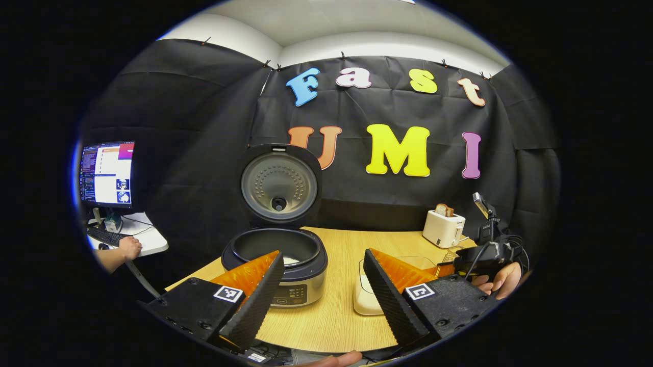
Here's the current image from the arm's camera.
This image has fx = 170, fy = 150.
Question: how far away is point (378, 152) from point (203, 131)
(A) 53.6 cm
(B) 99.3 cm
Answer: B

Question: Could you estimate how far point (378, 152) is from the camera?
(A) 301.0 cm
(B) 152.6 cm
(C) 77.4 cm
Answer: C

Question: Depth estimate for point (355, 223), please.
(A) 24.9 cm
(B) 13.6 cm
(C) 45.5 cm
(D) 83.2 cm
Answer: D

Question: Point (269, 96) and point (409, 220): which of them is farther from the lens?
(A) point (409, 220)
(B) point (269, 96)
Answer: B

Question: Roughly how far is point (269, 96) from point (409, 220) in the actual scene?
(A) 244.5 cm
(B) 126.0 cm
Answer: B

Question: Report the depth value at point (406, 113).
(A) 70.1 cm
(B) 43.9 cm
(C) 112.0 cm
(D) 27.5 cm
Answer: A

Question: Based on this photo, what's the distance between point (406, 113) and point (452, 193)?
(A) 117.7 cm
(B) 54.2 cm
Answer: B

